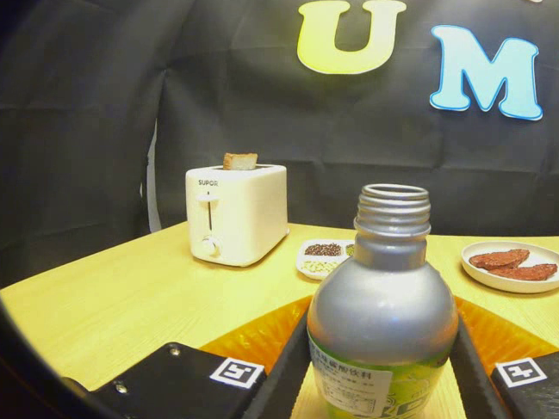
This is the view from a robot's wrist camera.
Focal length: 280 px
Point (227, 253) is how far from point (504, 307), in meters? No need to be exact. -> Straight line: 0.39 m.
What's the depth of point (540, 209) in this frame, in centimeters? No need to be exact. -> About 50 cm.
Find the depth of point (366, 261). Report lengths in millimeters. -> Close to 102 mm.
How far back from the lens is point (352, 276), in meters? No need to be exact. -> I'd estimate 0.11 m.
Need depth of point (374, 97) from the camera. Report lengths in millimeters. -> 598 mm or so.
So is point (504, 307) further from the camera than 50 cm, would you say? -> No.
